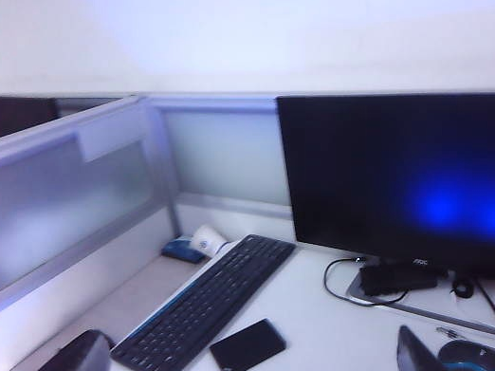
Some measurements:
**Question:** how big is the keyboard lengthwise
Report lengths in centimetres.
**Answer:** 42.9 cm

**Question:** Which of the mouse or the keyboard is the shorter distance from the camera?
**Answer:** the mouse

